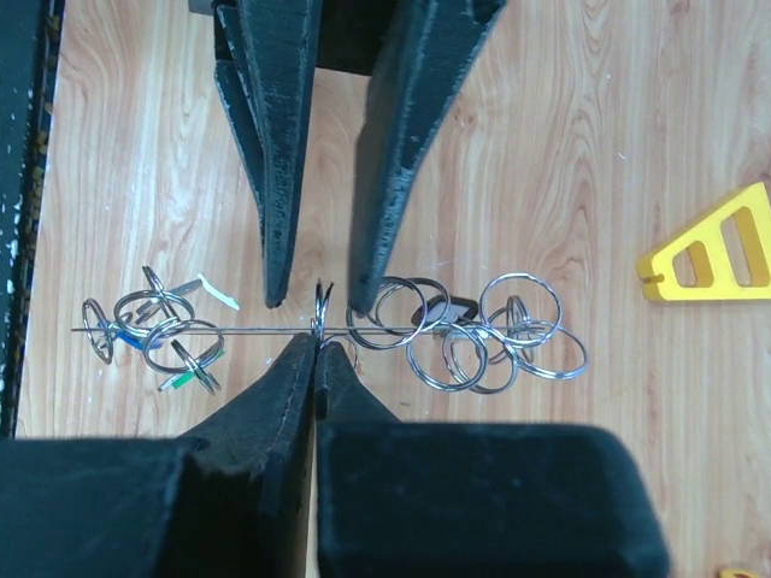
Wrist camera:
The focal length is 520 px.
**What is the forward (approach-axis) distance from the jaw tips to the triangle @ (699, 240)? In inches, please.**
7.9 inches

**Which way should I jog the tool to line it up with the triangle @ (699, 240), left or right?**
right

